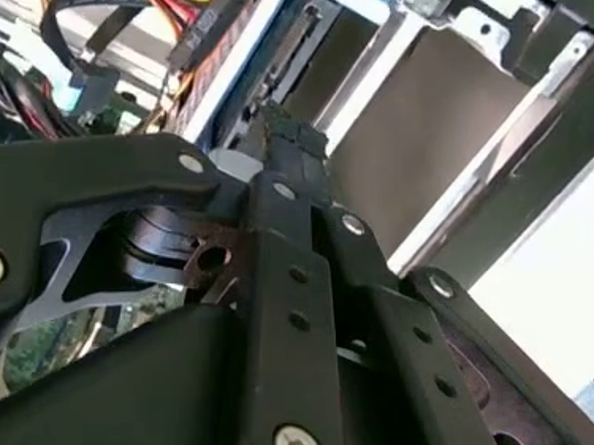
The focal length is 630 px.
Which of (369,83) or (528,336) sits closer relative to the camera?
(369,83)

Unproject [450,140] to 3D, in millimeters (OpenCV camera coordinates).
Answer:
(60, -33, 255)

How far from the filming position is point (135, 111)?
343mm

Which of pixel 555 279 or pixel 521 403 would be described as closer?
pixel 521 403

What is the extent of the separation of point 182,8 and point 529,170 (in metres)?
0.111

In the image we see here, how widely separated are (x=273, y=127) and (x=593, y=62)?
0.096m

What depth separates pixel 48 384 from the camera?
6.5 centimetres

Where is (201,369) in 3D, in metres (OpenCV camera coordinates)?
(-0.012, 0.018, 0.077)

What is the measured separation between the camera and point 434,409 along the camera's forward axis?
0.081m

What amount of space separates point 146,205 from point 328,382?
0.147ft

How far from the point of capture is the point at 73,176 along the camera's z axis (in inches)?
3.61

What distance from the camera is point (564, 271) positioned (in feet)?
1.460

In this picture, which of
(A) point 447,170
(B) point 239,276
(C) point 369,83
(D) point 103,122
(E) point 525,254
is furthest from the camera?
(E) point 525,254

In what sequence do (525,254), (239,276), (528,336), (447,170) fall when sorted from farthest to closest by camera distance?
(528,336) → (525,254) → (447,170) → (239,276)

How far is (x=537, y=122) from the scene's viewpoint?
19.0 cm

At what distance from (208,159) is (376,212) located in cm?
18.0

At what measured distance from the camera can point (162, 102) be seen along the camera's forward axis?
0.909 feet

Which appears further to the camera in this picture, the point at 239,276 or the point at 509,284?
the point at 509,284

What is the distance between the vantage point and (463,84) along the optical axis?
0.262 m

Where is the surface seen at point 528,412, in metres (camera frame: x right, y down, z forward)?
(0.036, 0.029, 0.103)

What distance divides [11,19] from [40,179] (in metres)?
0.270

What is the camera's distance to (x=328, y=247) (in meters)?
0.119

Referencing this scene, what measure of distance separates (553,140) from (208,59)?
125mm
